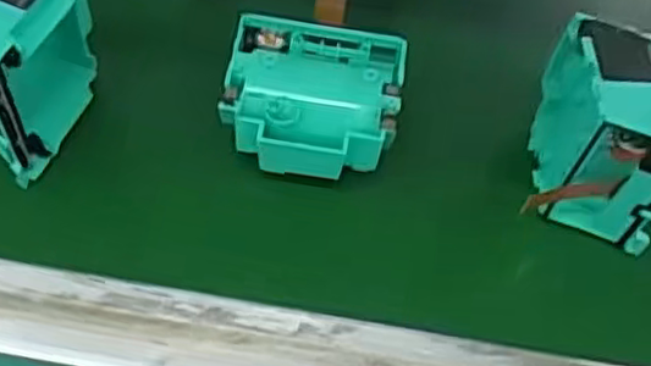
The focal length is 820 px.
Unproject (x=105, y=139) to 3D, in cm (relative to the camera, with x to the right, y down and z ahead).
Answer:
(-10.8, -2.1, 40.2)

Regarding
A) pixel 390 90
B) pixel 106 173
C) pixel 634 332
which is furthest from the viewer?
pixel 634 332

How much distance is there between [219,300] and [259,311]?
0.056ft

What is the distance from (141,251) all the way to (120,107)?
0.072m

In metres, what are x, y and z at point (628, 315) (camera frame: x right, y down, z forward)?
(0.162, 0.071, 0.447)

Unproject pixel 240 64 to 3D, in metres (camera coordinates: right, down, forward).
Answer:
(-0.036, -0.050, 0.347)

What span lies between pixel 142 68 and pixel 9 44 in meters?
0.107

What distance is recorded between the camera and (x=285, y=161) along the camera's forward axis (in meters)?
0.342

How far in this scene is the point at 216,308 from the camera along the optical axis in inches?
12.80

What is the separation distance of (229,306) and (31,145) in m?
0.115

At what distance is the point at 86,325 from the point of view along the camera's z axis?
31.5 centimetres

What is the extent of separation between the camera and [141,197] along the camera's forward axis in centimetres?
40.5

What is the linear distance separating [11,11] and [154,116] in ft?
0.345

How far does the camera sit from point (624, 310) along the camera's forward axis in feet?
1.471

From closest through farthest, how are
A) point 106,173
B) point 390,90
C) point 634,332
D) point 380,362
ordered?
point 380,362 < point 390,90 < point 106,173 < point 634,332

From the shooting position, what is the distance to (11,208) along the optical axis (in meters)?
0.401

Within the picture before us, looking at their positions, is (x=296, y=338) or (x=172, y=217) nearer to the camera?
(x=296, y=338)

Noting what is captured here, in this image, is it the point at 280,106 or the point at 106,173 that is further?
the point at 106,173

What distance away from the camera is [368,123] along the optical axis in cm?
34.0

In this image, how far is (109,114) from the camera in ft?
1.321

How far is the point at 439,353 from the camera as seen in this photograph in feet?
1.052

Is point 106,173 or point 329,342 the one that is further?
point 106,173

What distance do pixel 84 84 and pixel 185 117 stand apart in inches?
2.02
